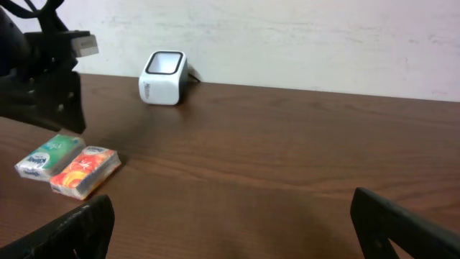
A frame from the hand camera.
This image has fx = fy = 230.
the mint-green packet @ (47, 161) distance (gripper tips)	325 millimetres
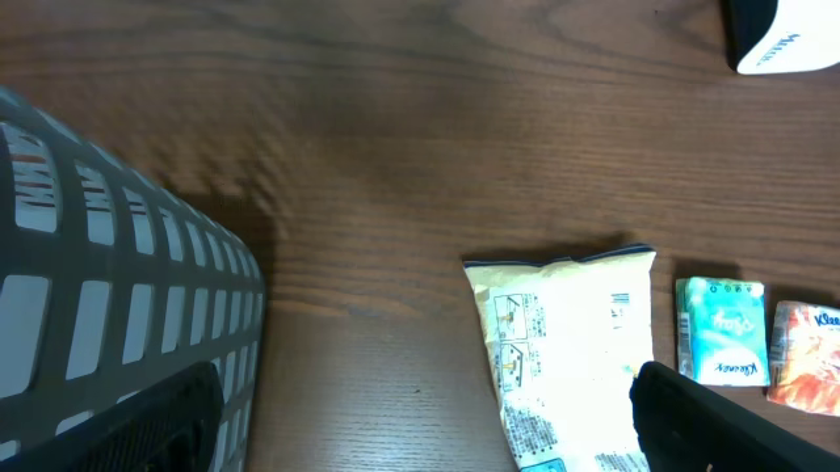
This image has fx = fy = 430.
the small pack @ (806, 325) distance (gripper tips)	335 millimetres
